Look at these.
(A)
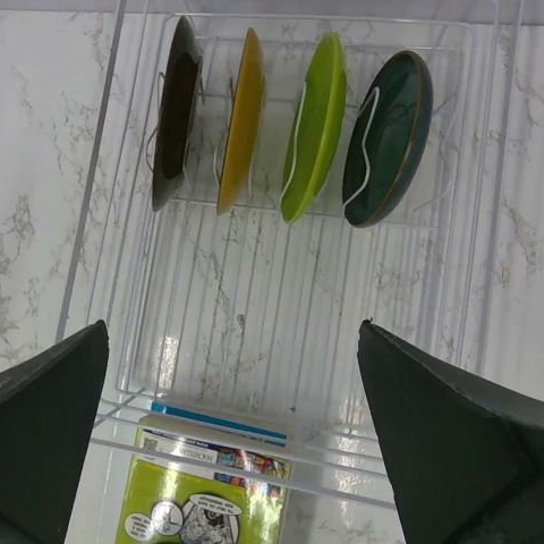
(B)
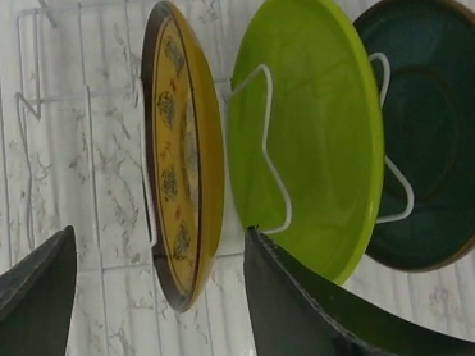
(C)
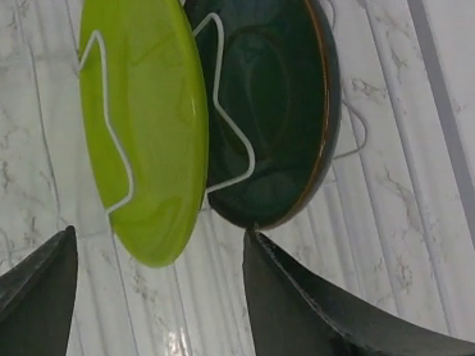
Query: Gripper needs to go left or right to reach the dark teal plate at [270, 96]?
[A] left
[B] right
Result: [B]
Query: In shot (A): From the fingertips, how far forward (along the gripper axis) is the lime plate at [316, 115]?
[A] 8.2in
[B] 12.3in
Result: [A]
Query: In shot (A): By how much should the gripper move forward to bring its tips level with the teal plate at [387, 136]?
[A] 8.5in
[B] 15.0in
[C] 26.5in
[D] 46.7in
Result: [A]
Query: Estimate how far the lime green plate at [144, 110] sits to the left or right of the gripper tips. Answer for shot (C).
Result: Left 0.3in.
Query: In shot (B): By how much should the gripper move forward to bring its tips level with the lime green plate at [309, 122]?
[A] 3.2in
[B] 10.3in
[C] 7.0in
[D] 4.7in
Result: [A]
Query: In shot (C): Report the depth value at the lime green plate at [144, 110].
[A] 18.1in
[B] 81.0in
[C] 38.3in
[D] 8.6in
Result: [D]
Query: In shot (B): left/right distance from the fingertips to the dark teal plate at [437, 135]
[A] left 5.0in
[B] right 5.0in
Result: [B]
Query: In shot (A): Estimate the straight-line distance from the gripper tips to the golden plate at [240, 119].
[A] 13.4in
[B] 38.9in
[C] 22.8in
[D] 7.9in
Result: [D]
